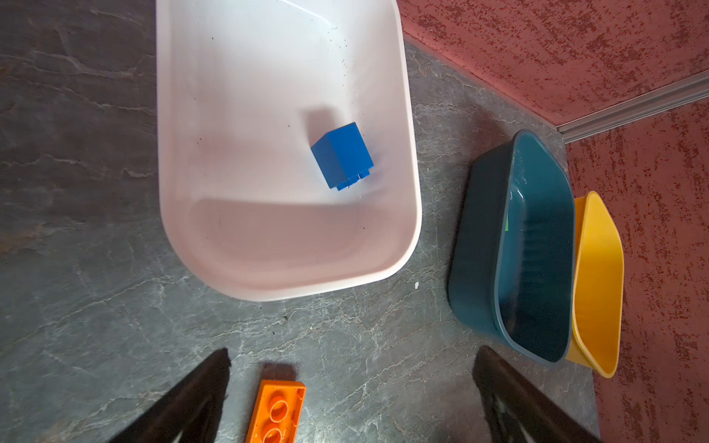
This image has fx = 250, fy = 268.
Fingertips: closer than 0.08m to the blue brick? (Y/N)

N

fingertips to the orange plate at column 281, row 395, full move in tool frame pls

0.049m left, 0.098m down and 0.046m forward

